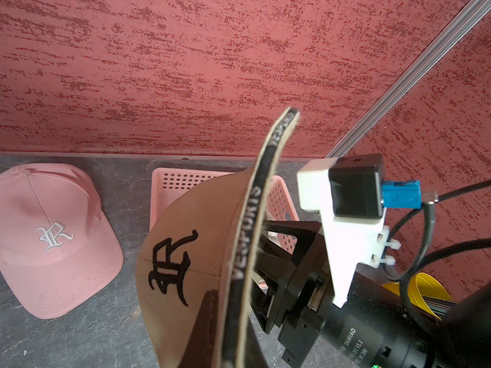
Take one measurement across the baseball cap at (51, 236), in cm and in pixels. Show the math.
Real size ≈ 23.7 cm
Edge pixels: (5, 171), (93, 294)
Size in the image = √((93 − 5)² + (294 − 171)²) = 151 px
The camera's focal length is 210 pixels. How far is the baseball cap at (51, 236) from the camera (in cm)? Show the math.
Distance = focal length × real size / size in the image = 210 × 23.7 / 151 = 33.0 cm
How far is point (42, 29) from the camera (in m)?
0.336
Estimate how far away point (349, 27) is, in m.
0.458
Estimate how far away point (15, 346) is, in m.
0.308
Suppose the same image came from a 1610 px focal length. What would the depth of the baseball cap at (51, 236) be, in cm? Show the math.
Distance = focal length × real size / size in the image = 1610 × 23.7 / 151 = 252.7 cm
